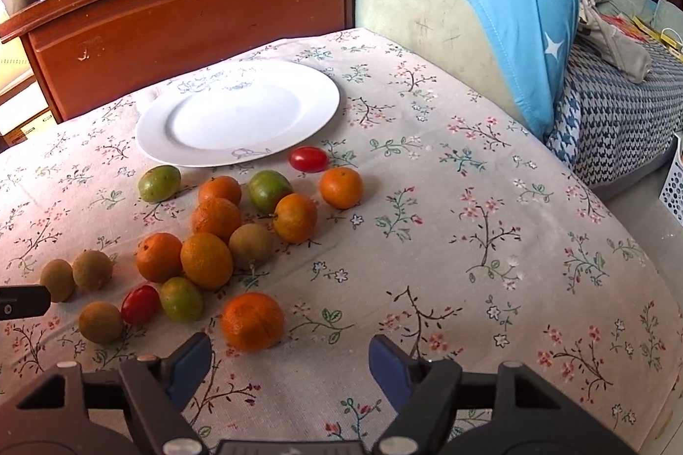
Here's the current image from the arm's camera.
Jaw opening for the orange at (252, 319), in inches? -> Approximately 1.3in
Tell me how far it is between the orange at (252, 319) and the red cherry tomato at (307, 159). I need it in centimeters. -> Approximately 14.4cm
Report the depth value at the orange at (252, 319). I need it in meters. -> Approximately 0.183m
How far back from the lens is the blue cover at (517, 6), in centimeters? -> Approximately 22.6cm
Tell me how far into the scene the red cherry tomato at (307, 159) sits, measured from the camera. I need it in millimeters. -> Approximately 275mm
